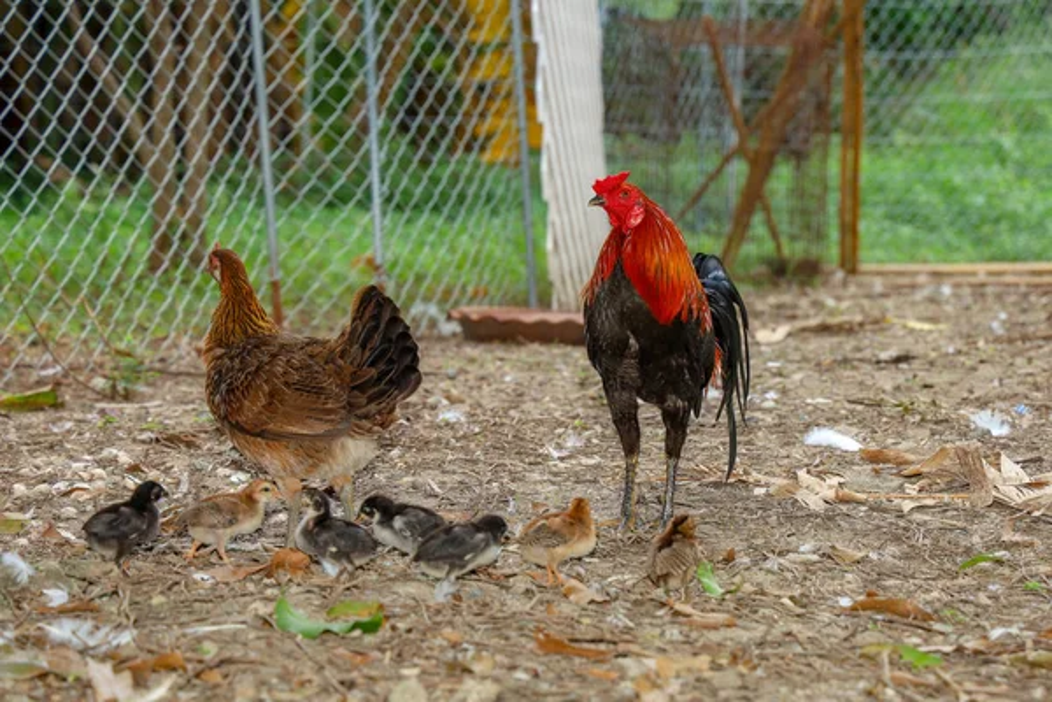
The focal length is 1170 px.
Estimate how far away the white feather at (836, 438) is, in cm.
544.1
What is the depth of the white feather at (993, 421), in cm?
557.8
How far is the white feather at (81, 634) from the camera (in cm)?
327.5
